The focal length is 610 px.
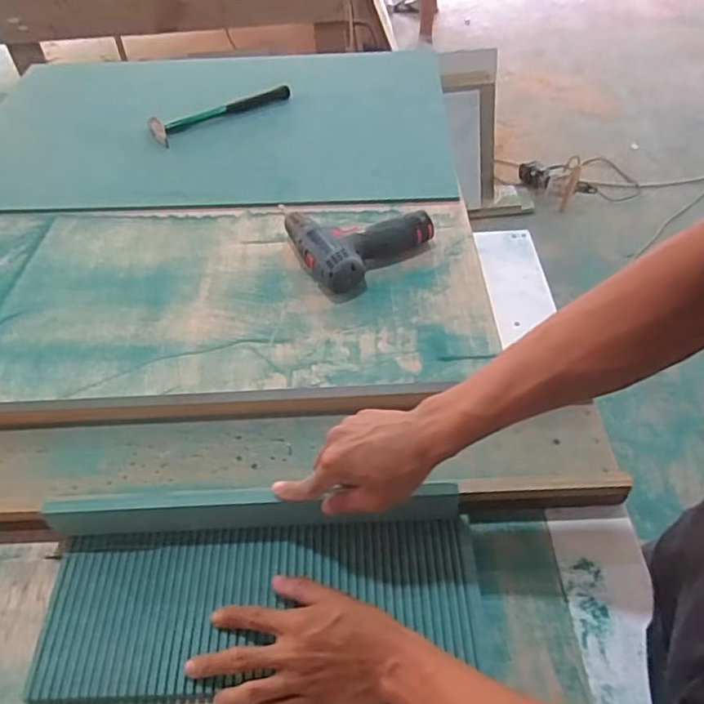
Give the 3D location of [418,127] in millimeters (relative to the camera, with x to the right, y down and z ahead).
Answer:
(185, -621, 1697)

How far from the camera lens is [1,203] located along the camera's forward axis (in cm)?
100.9

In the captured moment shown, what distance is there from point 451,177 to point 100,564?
5.783 ft

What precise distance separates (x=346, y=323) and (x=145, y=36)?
1.596 metres

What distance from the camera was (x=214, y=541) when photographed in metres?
0.607

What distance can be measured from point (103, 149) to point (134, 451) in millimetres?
674

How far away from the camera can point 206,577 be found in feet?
1.905

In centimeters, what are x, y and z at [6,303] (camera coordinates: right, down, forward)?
(-48.4, -6.8, 85.8)

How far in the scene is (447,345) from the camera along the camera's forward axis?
2.537ft

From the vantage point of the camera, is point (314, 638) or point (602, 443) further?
point (602, 443)

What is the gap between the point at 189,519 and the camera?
616 mm

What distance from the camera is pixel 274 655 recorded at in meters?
0.502

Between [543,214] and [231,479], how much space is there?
182.6cm

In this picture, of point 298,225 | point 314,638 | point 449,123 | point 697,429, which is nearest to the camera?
point 314,638

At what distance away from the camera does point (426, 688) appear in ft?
1.461

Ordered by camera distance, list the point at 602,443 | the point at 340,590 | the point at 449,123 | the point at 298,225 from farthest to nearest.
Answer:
the point at 449,123 > the point at 298,225 > the point at 602,443 > the point at 340,590

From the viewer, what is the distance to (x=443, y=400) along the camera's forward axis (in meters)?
0.515

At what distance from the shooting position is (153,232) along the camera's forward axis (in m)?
0.951

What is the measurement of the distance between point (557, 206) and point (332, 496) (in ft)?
6.226

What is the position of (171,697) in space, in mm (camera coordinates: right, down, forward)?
(-154, 295, 522)

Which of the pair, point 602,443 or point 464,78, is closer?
point 602,443

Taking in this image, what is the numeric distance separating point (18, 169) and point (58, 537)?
2.387ft

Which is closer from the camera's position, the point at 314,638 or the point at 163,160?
the point at 314,638
